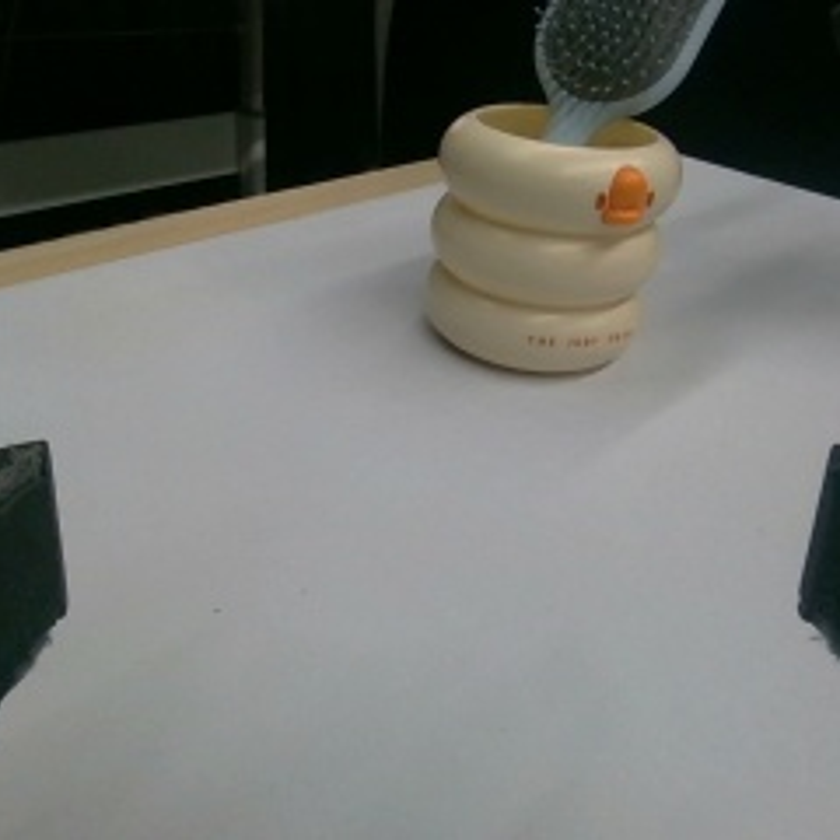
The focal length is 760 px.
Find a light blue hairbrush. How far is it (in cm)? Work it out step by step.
Location: (617, 43)
Edge pixels: (537, 73), (687, 73)
Size in pixels = 687 - 537 = 150 px
True size: about 6.1 cm
Distance from the camera = focal length * true size / size in pixels = 760 * 6.1 / 150 = 30.9 cm
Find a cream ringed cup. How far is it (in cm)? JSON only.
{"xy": [544, 239], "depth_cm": 30.6}
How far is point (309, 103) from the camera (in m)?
2.066
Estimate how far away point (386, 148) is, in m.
1.748
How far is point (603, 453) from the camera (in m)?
0.301
